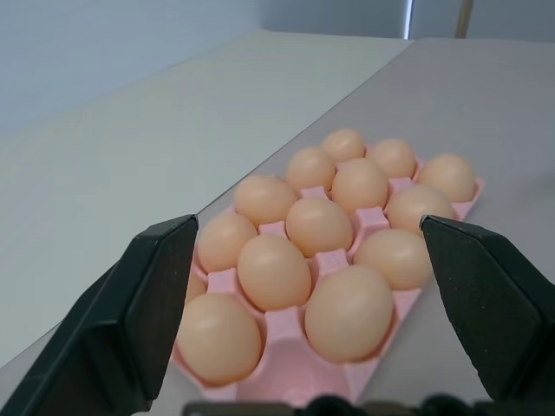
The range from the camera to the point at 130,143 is 16.7in.
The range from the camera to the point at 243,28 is 31.3in.
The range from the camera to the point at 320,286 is 6.9in.
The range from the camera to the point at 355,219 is 8.7in.
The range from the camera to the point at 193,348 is 6.1in.
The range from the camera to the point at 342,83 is 19.7in.
